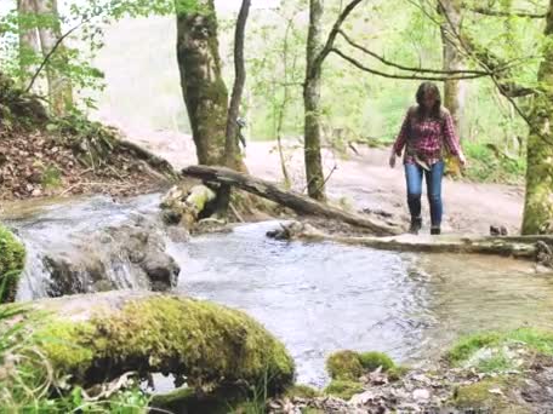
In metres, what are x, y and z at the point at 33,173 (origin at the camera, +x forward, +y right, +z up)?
(10.91, -3.52, 0.48)

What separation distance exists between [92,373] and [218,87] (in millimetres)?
10014

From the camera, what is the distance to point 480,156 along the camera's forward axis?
74.2 feet

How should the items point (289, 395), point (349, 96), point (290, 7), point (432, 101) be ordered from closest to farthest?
point (289, 395) < point (432, 101) < point (290, 7) < point (349, 96)

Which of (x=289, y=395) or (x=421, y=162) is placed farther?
(x=421, y=162)

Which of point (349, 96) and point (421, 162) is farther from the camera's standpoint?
point (349, 96)

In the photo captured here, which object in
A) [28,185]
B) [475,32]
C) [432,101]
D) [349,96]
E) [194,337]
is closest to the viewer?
[194,337]

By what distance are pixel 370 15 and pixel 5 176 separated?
10.1 meters

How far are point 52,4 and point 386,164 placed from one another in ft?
34.0

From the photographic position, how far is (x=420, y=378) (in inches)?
152

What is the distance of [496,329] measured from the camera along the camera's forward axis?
5.01 metres

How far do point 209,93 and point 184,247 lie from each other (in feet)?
14.0

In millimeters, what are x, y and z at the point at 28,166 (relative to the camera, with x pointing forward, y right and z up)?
(11081, -3648, 598)

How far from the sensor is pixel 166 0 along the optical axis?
10.8 m

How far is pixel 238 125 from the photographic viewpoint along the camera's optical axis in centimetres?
1206

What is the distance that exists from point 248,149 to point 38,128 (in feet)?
41.6

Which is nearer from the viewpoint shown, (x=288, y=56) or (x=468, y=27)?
(x=468, y=27)

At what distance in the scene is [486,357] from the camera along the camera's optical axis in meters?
4.04

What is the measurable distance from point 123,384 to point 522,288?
4.73 metres

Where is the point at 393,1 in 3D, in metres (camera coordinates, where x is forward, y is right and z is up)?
(20.14, 3.15, 5.53)

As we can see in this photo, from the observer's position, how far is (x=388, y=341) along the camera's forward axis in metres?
5.09

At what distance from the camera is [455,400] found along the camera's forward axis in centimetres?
337

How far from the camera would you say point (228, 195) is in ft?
35.4
